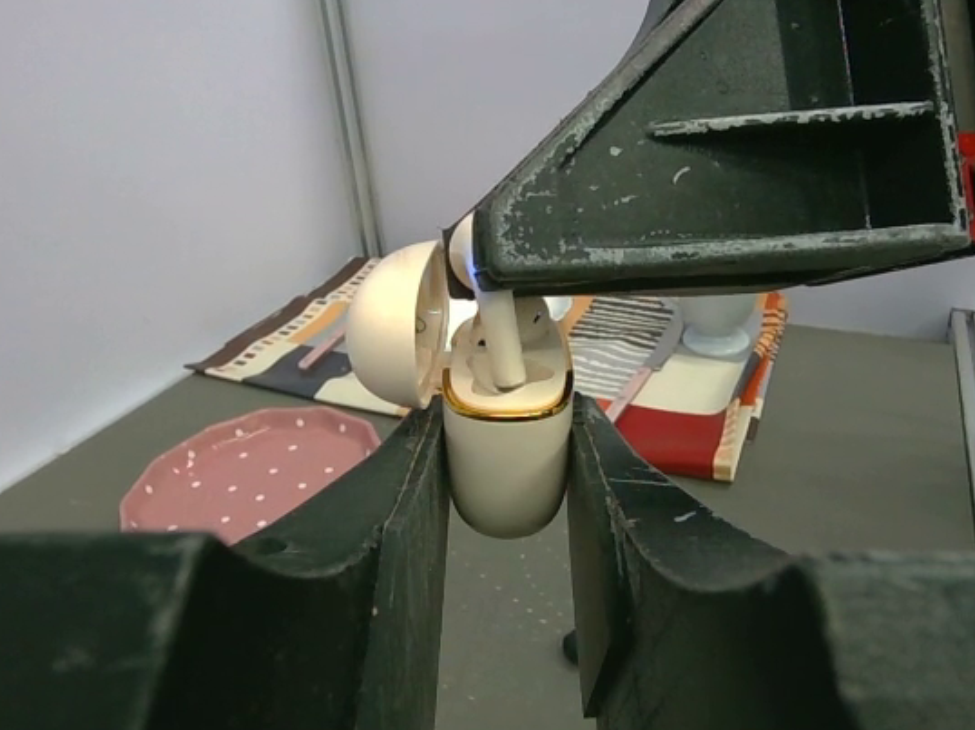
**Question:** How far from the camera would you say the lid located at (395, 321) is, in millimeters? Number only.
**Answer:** 111

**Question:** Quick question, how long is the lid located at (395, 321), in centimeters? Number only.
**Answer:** 2.7

